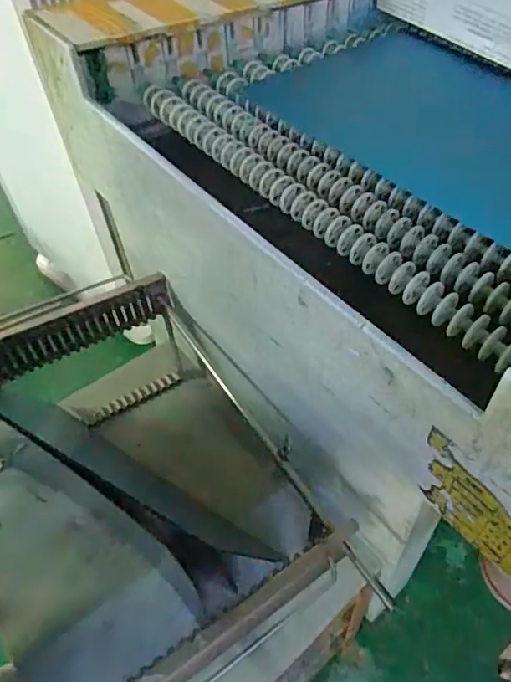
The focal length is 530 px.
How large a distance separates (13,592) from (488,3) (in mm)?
1168

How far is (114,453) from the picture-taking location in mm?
1026

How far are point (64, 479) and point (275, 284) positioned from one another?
1.932ft

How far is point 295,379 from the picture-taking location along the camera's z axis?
71.9 cm

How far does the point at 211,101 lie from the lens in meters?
0.782

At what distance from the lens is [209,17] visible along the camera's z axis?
0.818 metres

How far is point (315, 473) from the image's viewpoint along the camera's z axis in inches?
33.81

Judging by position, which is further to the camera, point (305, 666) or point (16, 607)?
point (305, 666)

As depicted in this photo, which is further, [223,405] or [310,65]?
[223,405]

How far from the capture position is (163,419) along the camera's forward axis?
1.059 meters

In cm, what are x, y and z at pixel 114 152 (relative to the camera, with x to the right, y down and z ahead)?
(-19.1, -27.6, 81.2)

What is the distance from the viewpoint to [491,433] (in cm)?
41.7

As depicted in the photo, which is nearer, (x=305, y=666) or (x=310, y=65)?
(x=310, y=65)

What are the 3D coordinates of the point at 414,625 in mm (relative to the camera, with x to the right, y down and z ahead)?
(398, 686, 1266)

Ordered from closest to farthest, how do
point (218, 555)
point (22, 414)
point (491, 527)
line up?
point (491, 527) < point (218, 555) < point (22, 414)

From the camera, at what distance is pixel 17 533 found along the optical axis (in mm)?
942

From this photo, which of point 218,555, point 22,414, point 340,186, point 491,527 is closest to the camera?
point 491,527

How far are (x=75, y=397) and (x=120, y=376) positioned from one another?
0.083 metres

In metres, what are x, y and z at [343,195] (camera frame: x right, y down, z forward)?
(0.114, -0.182, 0.637)

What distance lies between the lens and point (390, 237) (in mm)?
593

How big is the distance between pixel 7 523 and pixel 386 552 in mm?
599

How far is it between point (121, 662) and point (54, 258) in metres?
1.415

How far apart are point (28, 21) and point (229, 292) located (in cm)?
47.4
